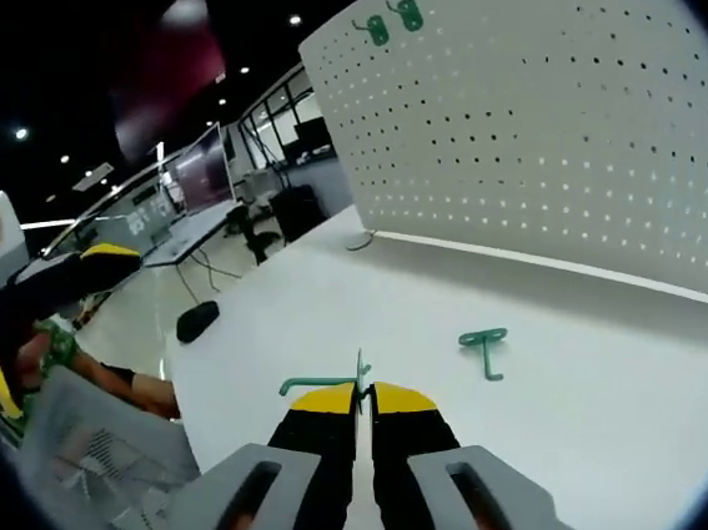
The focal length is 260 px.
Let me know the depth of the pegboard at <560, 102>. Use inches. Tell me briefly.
Depth: 5.9 inches.
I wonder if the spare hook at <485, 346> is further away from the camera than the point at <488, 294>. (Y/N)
N
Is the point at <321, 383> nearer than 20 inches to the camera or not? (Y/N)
Y
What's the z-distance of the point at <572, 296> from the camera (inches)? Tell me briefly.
About 8.0 inches from the camera.
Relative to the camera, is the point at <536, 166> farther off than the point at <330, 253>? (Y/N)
N
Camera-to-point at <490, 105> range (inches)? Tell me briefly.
About 8.1 inches from the camera.
